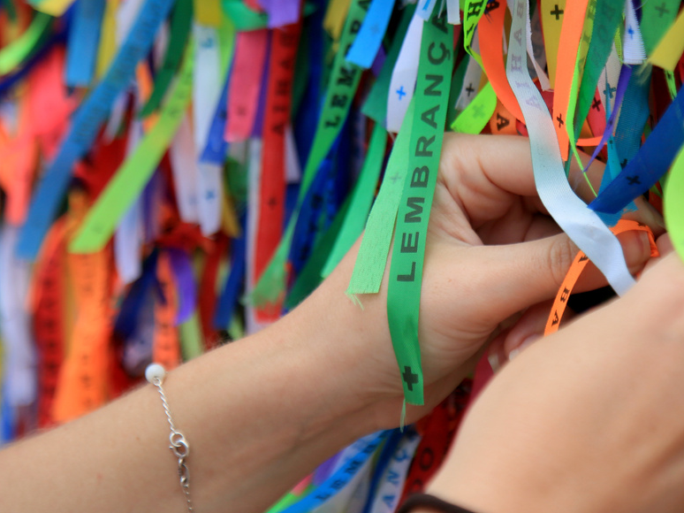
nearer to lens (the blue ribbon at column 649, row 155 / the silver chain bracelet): The blue ribbon.
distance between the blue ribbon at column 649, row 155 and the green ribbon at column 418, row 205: 64 millimeters.
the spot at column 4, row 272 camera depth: 404 millimeters.
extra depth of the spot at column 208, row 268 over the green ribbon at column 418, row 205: 112 millimeters.
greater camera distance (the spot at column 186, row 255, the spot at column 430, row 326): The spot at column 186, row 255.
